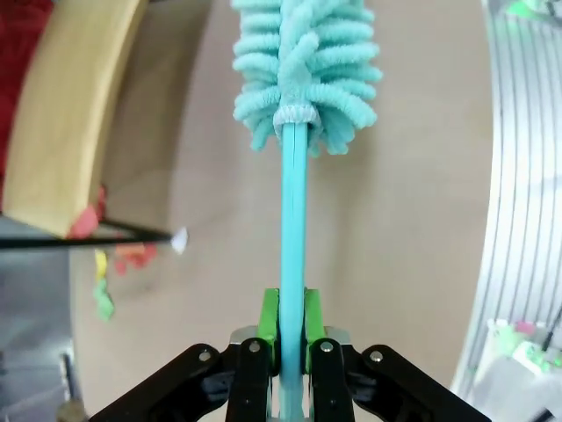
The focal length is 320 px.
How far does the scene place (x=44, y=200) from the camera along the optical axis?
27.8 cm

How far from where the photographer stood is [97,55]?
267 mm

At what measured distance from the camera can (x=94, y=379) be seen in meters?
0.453

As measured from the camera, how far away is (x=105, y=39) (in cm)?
26.6

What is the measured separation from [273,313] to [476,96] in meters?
0.374

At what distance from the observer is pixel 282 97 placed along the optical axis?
11.1cm

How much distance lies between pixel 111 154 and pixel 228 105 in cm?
21.3

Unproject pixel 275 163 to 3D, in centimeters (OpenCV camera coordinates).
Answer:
(-1.2, -6.6, 38.8)

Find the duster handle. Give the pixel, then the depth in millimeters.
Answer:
(293,220), 118 millimeters

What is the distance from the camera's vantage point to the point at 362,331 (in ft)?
1.173

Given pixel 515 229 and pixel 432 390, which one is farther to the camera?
pixel 515 229

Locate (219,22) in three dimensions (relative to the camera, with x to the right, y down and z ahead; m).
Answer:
(-0.098, -0.292, 0.412)

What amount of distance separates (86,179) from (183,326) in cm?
24.5

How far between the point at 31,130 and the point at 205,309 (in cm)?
32.7

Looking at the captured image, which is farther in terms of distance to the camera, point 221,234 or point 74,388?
point 74,388

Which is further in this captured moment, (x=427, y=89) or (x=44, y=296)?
(x=44, y=296)

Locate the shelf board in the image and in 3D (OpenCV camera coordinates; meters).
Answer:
[65, 114], at (-0.237, -0.110, 0.274)

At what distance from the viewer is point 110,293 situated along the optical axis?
17.45 inches

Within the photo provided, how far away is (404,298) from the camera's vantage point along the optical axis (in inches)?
13.70
